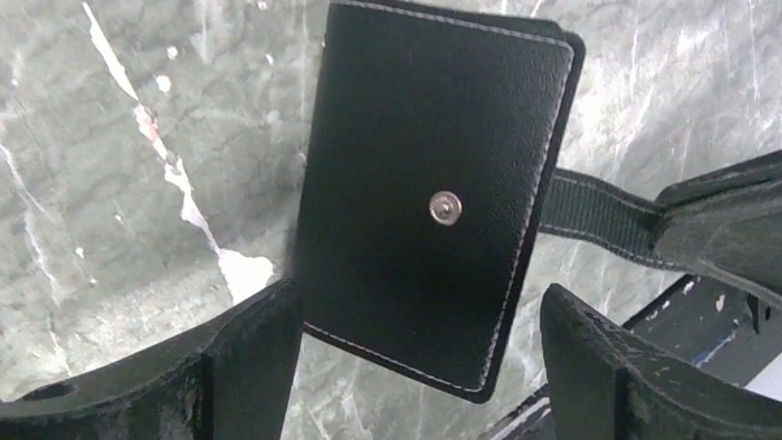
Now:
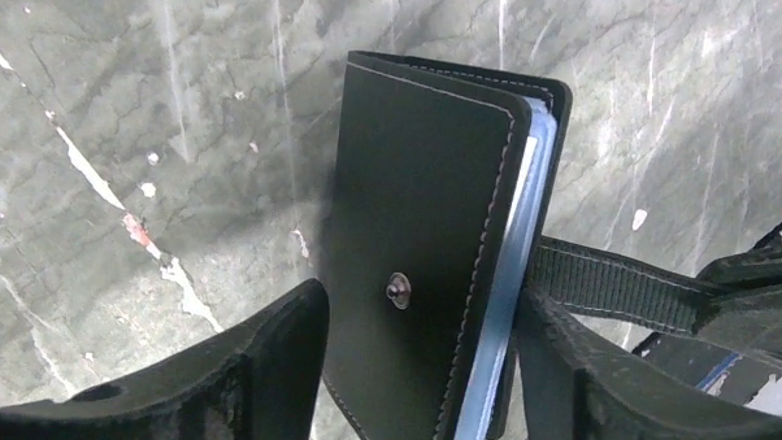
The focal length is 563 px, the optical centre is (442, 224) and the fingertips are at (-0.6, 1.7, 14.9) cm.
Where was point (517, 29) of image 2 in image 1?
out of view
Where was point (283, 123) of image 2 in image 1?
[300, 41]
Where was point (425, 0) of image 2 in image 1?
out of view
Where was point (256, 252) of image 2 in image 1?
[260, 168]
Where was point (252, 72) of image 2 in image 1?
out of view
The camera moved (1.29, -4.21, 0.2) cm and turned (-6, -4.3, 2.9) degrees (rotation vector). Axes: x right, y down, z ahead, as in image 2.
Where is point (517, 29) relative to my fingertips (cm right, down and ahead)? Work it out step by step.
Same point in image 1: out of view, so can't triangulate
Depth by eye ≈ 19.5 cm
Right of the camera = (x − centre x) × depth / focal length = (517 − 442) × 19.5 / 563 = 2.6 cm
Down from the camera = (y − centre y) × depth / focal length = (29 − 224) × 19.5 / 563 = -6.8 cm
Offset = (right, down, depth) − fingertips = (2.6, -6.8, 19.5) − (-0.6, 1.7, 14.9) = (3.2, -8.5, 4.6) cm
If I closed now, would that point be between the fingertips? no
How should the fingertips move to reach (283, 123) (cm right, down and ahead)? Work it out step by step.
Same point in image 1: (300, 41)
Lens distortion: small
Corrected for the turn = (300, 41) rotated by (6, 4.3, -2.9) degrees = (329, -16)
Disparity in y = -16 − 123 = -139 px
Pixels from centre = -16 − 224 = -240 px
Depth = (focal length × move down − pixels from centre × move ahead) / disparity = (563 × (-4.21) − (-240) × 0.2) / (-139) = (-2370.23 − (-48)) / (-139) = -2322.23 / (-139) = 16.7 cm
Right of the camera = (x − centre x) × depth / focal length = (283 − 442) × 16.7 / 563 = -4.7 cm
Down from the camera = (y − centre y) × depth / focal length = (123 − 224) × 16.7 / 563 = -3.0 cm
Offset = (right, down, depth) − fingertips = (-4.7, -3.0, 16.7) − (-0.6, 1.7, 14.9) = (-4.1, -4.7, 1.8) cm
If I closed now, would that point be between the fingertips? no
